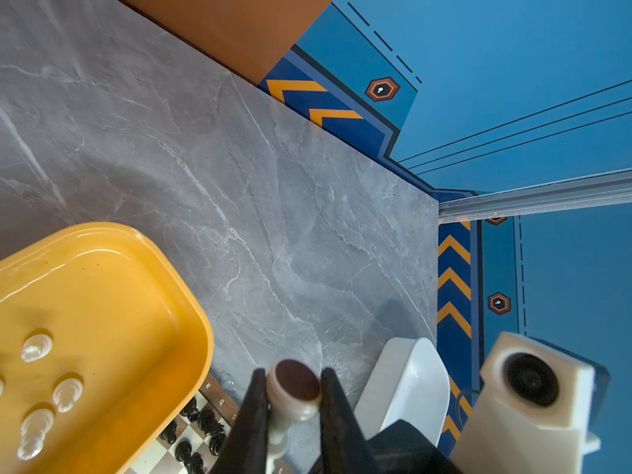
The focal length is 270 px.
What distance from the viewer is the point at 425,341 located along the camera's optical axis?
0.496 m

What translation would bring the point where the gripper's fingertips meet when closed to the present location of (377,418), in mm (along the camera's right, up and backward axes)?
(99, -206, -321)

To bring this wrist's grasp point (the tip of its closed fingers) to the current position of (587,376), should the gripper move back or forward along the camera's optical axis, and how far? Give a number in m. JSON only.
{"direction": "forward", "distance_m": 0.029}

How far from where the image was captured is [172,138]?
0.957ft

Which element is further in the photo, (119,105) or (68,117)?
(119,105)

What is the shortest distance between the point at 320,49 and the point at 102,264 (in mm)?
334

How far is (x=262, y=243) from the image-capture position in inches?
14.21

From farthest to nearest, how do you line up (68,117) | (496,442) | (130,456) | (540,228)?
(540,228)
(68,117)
(130,456)
(496,442)

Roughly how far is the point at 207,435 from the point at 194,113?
34.2 cm

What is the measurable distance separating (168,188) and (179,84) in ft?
0.393

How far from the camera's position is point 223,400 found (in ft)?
0.968

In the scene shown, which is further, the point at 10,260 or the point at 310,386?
the point at 10,260

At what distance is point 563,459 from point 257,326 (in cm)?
28.9

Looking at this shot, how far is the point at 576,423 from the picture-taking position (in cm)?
12.3

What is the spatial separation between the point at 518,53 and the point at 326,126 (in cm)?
26.4

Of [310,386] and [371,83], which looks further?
[371,83]

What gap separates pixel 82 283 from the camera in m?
0.226

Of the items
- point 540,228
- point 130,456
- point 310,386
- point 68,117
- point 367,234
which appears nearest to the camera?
point 310,386

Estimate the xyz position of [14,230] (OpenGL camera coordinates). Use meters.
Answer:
(-0.253, 0.005, -0.202)

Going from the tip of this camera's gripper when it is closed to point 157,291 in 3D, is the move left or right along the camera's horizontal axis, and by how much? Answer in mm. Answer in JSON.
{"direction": "left", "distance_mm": 156}

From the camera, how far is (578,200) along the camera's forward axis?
0.571 m

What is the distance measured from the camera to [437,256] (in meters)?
0.692

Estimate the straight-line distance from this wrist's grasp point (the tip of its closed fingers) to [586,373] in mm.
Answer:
126

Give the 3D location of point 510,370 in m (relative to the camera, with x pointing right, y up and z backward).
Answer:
(0.098, -0.063, -0.145)

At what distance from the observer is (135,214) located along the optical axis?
262mm

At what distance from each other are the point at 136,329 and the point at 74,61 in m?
0.252

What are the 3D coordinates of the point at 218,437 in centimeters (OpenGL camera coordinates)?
(-10.7, -20.3, -28.4)
